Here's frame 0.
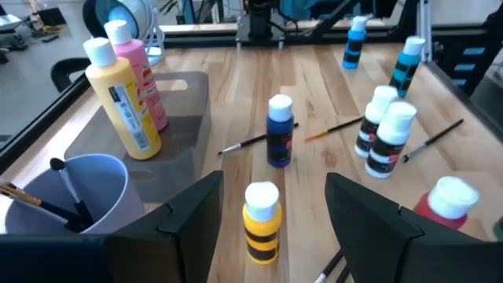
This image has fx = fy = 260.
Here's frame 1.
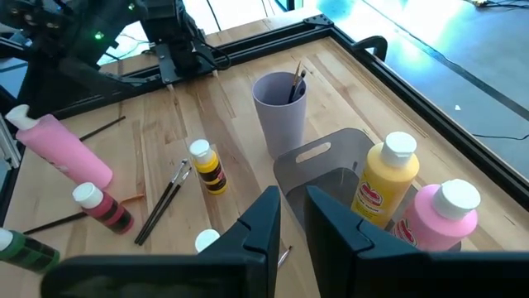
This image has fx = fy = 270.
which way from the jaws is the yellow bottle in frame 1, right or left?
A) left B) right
B

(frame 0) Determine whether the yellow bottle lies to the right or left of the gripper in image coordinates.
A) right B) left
B

